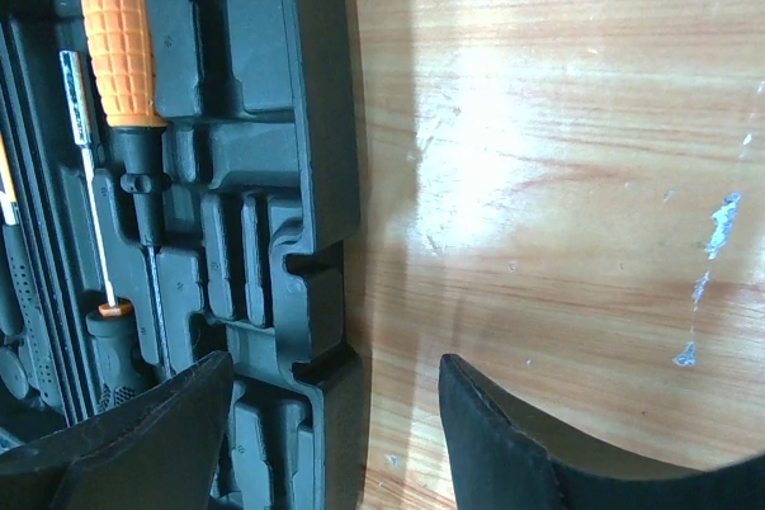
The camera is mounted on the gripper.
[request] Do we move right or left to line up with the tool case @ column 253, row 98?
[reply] Left.
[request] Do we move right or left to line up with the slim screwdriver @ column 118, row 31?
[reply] Left.
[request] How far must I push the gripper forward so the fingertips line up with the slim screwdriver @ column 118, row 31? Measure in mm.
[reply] Roughly 83 mm.
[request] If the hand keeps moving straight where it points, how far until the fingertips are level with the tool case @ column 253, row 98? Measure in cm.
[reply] Roughly 5.2 cm.
